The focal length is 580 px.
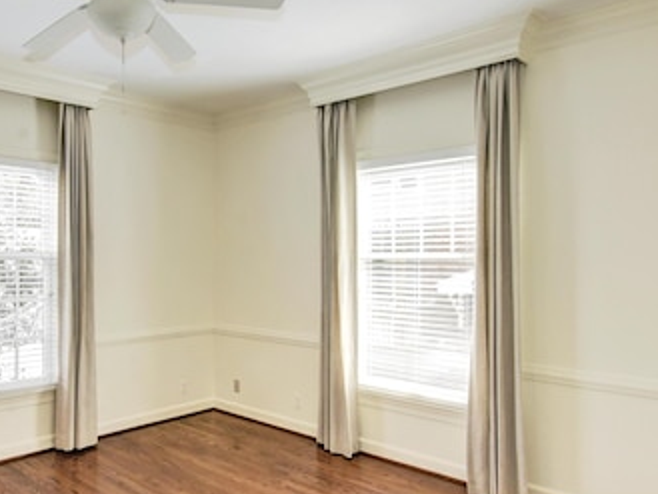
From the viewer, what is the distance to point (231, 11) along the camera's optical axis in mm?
3220

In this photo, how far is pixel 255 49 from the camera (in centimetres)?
384

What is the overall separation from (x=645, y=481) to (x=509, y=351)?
90 centimetres

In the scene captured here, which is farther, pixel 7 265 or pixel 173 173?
pixel 173 173

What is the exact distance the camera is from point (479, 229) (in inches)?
149

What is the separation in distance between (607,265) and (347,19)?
198 centimetres

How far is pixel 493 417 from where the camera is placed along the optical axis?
3698mm

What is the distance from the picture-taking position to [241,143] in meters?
5.31

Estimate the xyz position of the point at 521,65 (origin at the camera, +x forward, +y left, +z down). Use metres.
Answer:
(3.78, -1.08, -1.07)

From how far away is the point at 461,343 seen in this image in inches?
160

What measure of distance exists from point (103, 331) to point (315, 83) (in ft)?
8.42

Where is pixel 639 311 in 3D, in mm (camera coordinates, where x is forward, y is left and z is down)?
(3470, -1583, 347)

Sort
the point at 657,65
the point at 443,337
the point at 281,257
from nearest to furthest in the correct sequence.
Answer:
the point at 657,65 < the point at 443,337 < the point at 281,257

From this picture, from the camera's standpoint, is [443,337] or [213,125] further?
[213,125]

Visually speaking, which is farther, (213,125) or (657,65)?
(213,125)

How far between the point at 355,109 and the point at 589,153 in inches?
62.3

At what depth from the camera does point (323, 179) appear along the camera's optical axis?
4.51m

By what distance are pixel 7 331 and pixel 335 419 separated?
249 cm

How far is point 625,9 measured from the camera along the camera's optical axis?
350cm

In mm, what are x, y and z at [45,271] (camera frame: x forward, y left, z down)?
(4055, 2128, 178)

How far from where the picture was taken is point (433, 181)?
4207 mm

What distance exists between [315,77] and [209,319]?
2.40 m

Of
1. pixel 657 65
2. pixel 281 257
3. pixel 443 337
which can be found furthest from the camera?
pixel 281 257
